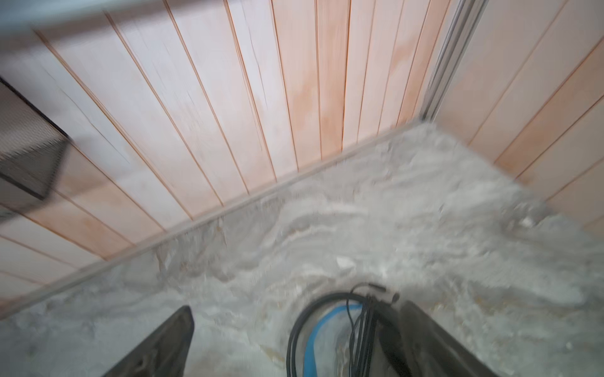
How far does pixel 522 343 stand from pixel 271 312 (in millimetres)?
379

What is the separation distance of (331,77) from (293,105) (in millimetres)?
95

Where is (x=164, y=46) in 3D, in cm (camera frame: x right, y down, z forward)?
(-18.2, -19.2, 29.4)

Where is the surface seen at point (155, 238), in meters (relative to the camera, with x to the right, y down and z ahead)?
(-0.320, 0.095, 0.483)

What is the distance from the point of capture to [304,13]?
340mm

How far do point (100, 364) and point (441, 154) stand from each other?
79.1 centimetres

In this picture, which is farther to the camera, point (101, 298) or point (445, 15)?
point (445, 15)

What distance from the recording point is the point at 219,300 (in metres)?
0.386

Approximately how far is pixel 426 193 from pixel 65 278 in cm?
79.2

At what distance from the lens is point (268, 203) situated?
1.622ft

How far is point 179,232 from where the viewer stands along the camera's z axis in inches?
18.75

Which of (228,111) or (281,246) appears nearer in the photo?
(228,111)

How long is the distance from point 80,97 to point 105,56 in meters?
0.067

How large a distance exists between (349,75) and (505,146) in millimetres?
405

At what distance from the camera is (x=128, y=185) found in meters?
0.397

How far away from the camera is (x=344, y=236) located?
43.0cm

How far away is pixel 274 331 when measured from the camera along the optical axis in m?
0.350

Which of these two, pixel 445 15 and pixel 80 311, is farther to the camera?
pixel 445 15

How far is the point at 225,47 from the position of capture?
1.065 feet

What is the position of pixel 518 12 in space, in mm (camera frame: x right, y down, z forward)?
(418, -318, 397)

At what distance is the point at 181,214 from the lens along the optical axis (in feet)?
1.622
